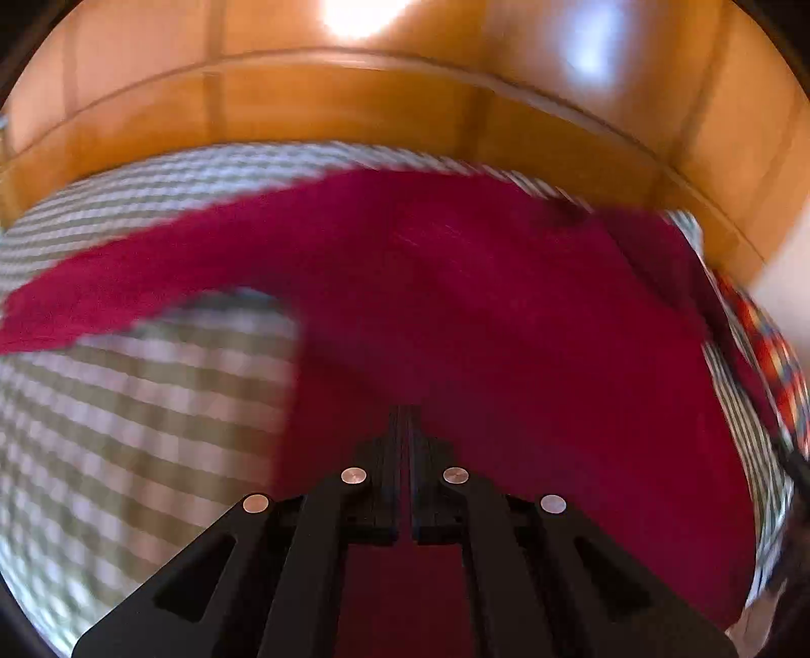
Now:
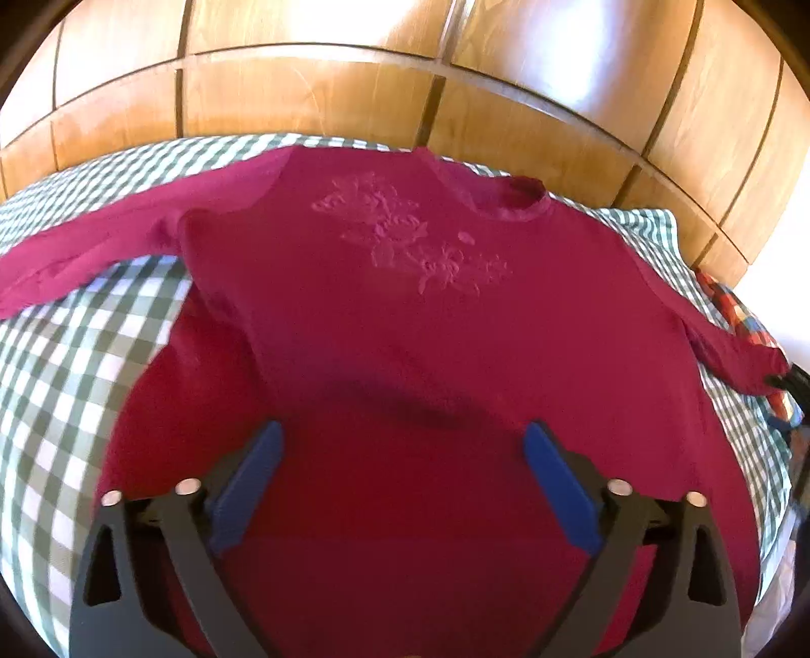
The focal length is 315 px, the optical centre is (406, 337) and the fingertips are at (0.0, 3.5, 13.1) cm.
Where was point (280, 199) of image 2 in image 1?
[356, 230]
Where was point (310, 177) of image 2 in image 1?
[378, 203]
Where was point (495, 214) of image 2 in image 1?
[546, 238]
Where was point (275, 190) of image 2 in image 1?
[348, 219]
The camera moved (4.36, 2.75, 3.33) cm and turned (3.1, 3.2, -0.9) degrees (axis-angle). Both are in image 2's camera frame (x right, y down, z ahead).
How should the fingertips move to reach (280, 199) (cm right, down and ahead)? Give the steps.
Match in image 1: (356, 230)
Lens distortion: too large to triangulate
Depth by eye ≈ 20.4 cm
Right of the camera ≈ -9.4 cm
Down from the camera ≈ -10.2 cm
Offset = (right, down, depth) - fingertips = (-9.4, -10.2, 20.4) - (0.0, 3.5, 13.1) = (-9.4, -13.7, 7.3) cm
Would the fingertips close on that exact spot? no
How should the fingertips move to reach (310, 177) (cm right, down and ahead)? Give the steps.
Match in image 1: (378, 203)
Lens distortion: too large to triangulate
Depth by eye ≈ 23.2 cm
Right of the camera ≈ -8.1 cm
Down from the camera ≈ -13.5 cm
Offset = (right, down, depth) - fingertips = (-8.1, -13.5, 23.2) - (0.0, 3.5, 13.1) = (-8.1, -17.0, 10.1) cm
Would the fingertips close on that exact spot? no
